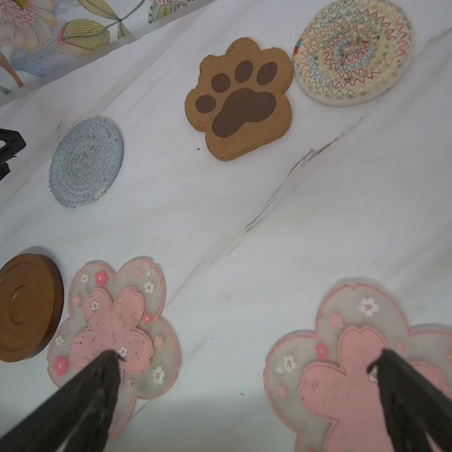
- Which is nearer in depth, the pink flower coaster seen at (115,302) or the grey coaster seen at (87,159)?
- The pink flower coaster is in front.
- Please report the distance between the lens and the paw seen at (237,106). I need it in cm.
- The depth is 27 cm.
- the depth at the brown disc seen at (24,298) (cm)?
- Roughly 30 cm from the viewpoint.
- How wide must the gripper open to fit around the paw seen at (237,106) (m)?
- Something like 0.11 m.
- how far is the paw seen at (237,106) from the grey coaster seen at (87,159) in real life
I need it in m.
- Roughly 0.20 m.
